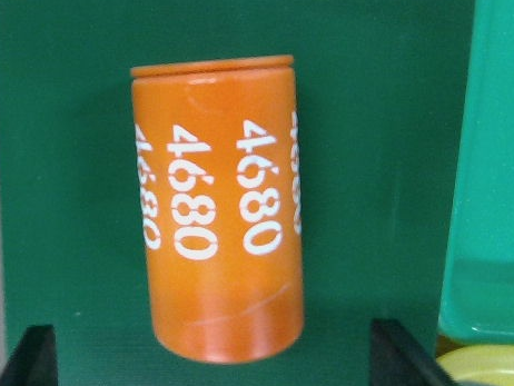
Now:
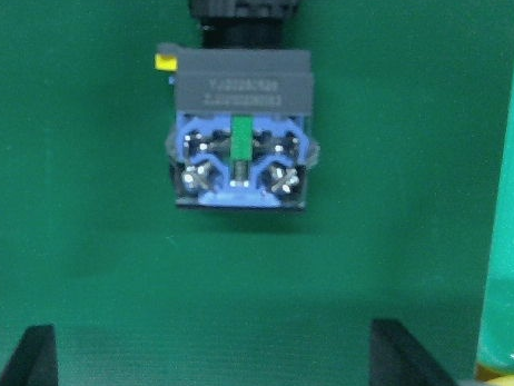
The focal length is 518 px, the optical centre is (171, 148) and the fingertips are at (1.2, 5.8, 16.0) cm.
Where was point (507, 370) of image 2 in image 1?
[469, 341]
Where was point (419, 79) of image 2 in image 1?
[387, 68]
